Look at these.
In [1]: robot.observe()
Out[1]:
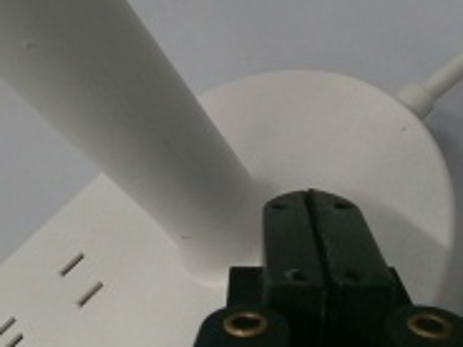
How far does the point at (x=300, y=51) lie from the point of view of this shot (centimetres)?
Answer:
20.2 cm
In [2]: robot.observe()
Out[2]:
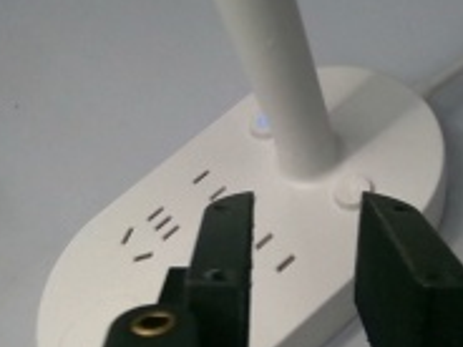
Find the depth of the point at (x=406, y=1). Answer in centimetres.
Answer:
29.4 cm
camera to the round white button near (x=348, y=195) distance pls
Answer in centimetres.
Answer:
20.0 cm
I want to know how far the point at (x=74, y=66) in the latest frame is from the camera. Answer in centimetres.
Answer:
35.8 cm
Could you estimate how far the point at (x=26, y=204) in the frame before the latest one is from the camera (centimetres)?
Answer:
22.0 cm
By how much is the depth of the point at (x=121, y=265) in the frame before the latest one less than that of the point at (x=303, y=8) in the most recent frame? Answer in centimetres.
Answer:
17.9 cm
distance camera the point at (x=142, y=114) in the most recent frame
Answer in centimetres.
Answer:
31.1 cm
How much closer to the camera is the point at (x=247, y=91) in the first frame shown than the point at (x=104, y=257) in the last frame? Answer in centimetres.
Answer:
6.6 cm
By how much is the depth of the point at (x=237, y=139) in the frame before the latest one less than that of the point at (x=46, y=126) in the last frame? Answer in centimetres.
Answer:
18.4 cm
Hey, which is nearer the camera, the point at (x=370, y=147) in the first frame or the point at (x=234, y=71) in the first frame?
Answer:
the point at (x=370, y=147) in the first frame
